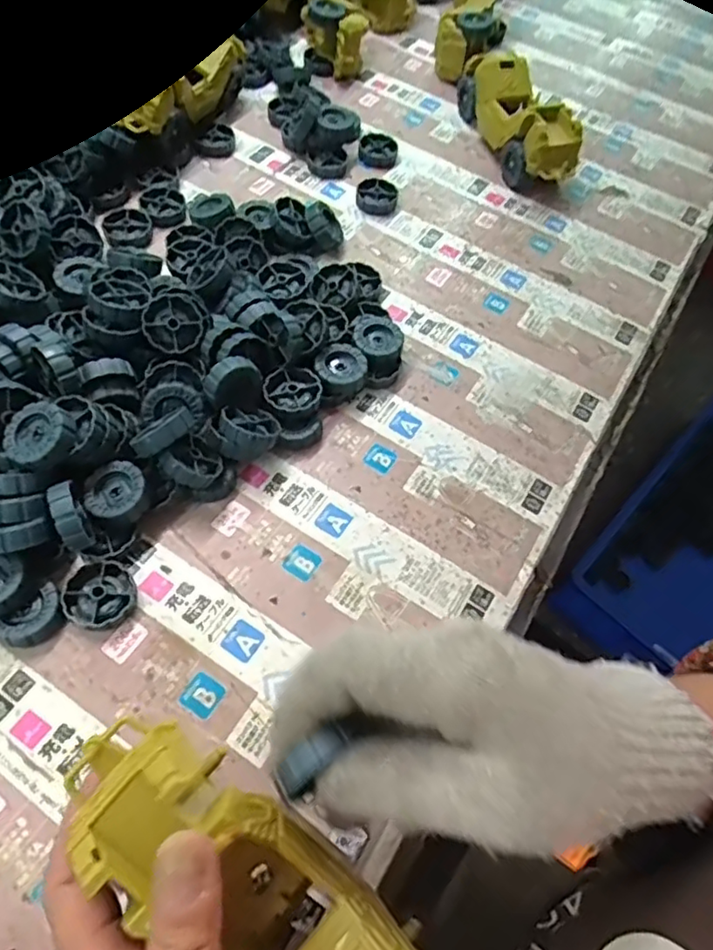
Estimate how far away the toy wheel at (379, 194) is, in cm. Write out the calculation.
Endpoints: (355, 197), (398, 197)
Actual span ~ 3.9 cm
Span in the image = 398 - 355 = 43 px
Focal length ~ 600 px
Depth = focal length * actual span / span in the image = 600 * 3.9 / 43 = 54.4 cm
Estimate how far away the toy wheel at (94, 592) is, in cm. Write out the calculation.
Endpoints: (60, 596), (137, 596)
Actual span ~ 4.5 cm
Span in the image = 137 - 60 = 77 px
Depth = focal length * actual span / span in the image = 600 * 4.5 / 77 = 35.1 cm
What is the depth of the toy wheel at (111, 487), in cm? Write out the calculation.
Endpoints: (83, 491), (147, 491)
Actual span ~ 3.9 cm
Span in the image = 147 - 83 = 64 px
Depth = focal length * actual span / span in the image = 600 * 3.9 / 64 = 36.6 cm
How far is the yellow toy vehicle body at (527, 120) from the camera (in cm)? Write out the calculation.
Endpoints: (477, 55), (561, 181)
Actual span ~ 14.8 cm
Span in the image = sqrt((561 - 477)**2 + (181 - 55)**2) = 151 px
Depth = focal length * actual span / span in the image = 600 * 14.8 / 151 = 58.8 cm
